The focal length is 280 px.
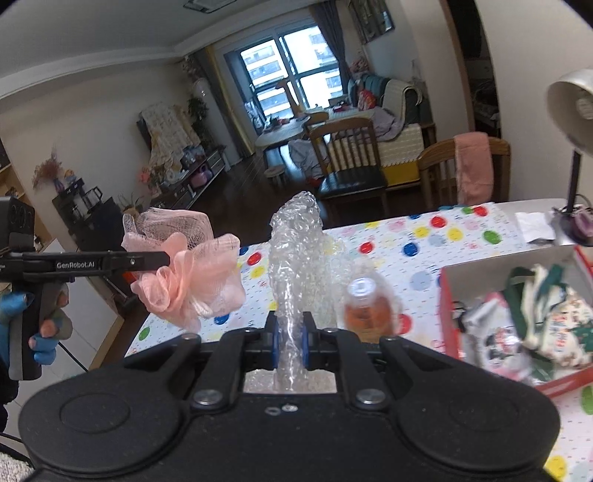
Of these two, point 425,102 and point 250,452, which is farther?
point 425,102

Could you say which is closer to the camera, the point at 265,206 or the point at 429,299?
the point at 429,299

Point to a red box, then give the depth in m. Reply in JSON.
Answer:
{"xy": [447, 314], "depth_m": 0.326}

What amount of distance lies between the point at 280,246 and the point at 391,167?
182.6 centimetres

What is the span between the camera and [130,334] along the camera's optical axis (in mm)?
1839

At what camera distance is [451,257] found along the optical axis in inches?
19.56

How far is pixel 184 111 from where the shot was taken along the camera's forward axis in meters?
3.659

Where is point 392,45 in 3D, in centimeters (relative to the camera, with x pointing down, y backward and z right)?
(-181.5, -180.9, 88.6)

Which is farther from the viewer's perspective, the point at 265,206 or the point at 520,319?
the point at 265,206

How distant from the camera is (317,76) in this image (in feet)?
12.654

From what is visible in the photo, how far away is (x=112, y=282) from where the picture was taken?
204.9cm

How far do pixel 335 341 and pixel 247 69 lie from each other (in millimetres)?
4979

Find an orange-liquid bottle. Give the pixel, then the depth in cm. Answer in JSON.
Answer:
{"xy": [365, 307], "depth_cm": 29.2}

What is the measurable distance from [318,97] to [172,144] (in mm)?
2462

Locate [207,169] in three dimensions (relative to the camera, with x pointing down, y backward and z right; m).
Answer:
(-1.201, -3.792, -1.229)

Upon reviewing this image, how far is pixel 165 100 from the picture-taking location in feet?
10.847

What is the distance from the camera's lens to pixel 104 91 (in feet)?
7.392

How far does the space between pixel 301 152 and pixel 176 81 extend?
2871mm

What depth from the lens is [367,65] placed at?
11.147ft
